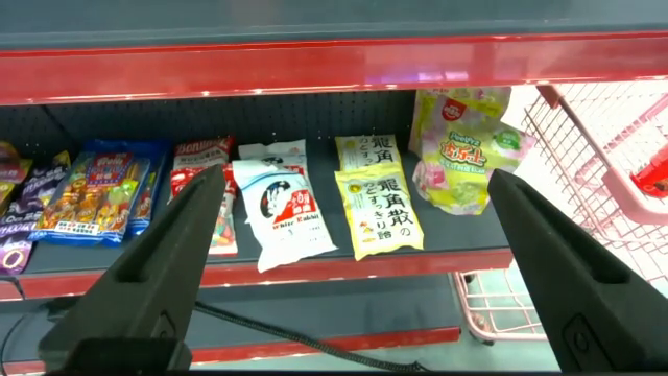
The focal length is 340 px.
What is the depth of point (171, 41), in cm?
25.1
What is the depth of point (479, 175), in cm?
56.4
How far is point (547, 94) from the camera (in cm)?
55.2
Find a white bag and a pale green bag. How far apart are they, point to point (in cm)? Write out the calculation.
White bag: pixel (282, 204), depth ~ 58.0 cm
Pale green bag: pixel (458, 151), depth ~ 55.6 cm
Difference in the image plane ~ 30.3 cm
Depth difference = 58.0 - 55.6 = 2.4 cm
Total distance = sqrt(difference in the image plane**2 + depth difference**2) = sqrt(30.3**2 + 2.4**2) = 30.4 cm
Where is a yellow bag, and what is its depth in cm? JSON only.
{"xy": [381, 198], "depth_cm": 62.3}
